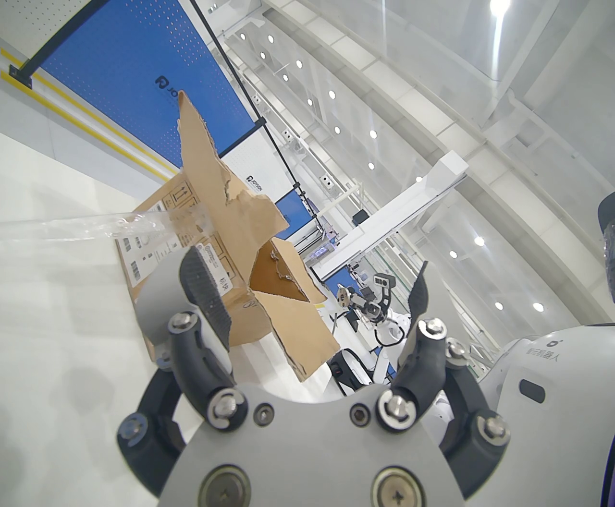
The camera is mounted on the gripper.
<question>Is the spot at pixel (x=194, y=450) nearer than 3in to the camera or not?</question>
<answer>Yes.</answer>
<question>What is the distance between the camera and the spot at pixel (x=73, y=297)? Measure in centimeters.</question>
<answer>~24.8cm.</answer>
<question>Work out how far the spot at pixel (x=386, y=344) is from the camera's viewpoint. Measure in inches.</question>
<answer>~27.2in.</answer>
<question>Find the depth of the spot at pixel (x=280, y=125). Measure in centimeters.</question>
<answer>~722.8cm.</answer>
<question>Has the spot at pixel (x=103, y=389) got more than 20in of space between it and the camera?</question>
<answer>No.</answer>
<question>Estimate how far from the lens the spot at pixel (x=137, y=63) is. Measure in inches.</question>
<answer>~59.1in.</answer>
